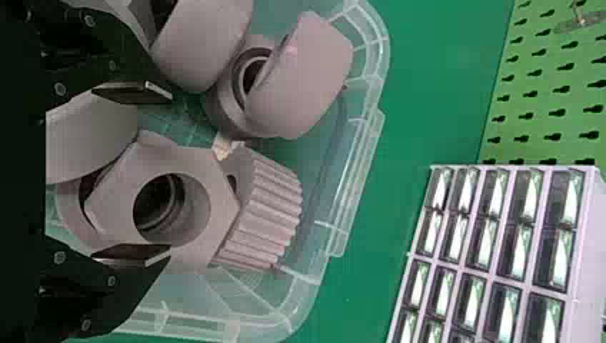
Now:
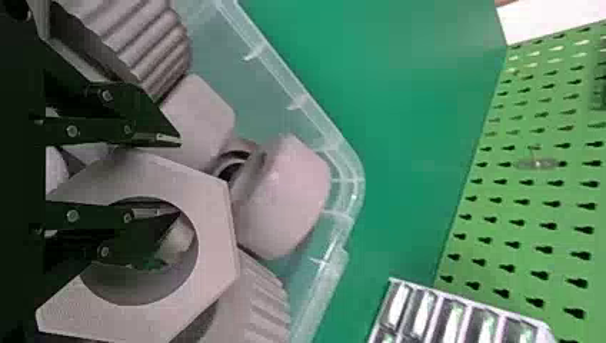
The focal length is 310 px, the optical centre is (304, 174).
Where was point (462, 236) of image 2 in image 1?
[500, 118]
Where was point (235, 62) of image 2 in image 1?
out of view
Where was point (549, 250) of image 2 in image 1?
[599, 109]
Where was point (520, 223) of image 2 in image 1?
[565, 90]
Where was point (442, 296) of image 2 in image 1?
[485, 170]
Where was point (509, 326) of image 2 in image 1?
[555, 178]
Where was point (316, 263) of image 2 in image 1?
[354, 123]
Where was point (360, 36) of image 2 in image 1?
out of view
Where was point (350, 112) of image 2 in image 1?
out of view
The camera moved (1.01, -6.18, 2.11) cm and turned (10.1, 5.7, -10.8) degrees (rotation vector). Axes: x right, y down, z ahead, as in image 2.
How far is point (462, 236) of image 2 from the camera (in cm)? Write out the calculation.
Match in image 1: (500, 118)
Lens distortion: small
With the camera's turn undone = (500, 118) rotated by (-10.1, -5.7, 10.8) degrees = (460, 207)
Disparity in y = 207 - 236 = -29 px
Pixels from centre = 207 - 174 = 33 px
Depth = (focal length * move down - pixels from centre * move ahead) / disparity = (310 * (-6.18) - 33 * 2.11) / (-29) = (-1915.8 - 69.63) / (-29) = -1985.43 / (-29) = 68.5 cm
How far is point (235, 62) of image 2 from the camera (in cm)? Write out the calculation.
Match in image 1: out of view, so can't triangulate
Depth by eye ≈ 22.6 cm
